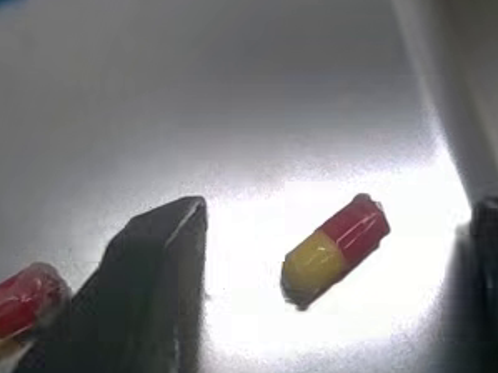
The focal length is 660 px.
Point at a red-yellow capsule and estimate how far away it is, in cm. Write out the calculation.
Position in the image: (333, 245)
Edge pixels: (283, 293), (380, 210)
Apparent span = sqrt((380 - 283)^2 + (293 - 210)^2) = 128 px
Actual span: about 2.0 cm
Distance = focal length * actual span / apparent span = 660 * 2.0 / 128 = 10.3 cm
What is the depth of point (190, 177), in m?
0.112
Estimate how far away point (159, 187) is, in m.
0.110
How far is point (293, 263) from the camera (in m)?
0.100
